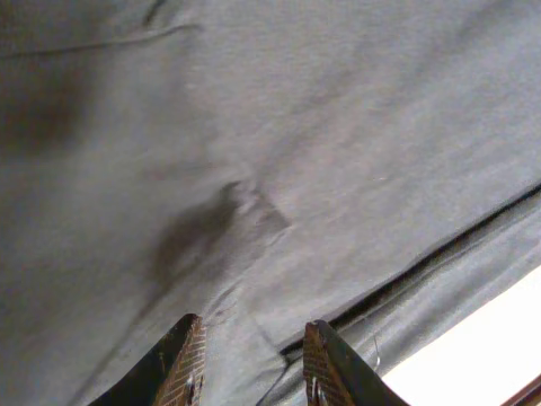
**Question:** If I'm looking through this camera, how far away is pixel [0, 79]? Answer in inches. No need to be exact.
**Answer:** Somewhere near 4 in.

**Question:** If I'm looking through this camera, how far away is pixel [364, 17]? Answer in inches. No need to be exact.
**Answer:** Somewhere near 6 in.

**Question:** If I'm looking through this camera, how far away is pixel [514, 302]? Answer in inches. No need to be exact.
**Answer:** Somewhere near 13 in.

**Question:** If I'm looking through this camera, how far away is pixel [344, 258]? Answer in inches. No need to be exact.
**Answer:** Somewhere near 8 in.

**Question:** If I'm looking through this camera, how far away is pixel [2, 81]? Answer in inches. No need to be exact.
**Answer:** Somewhere near 4 in.

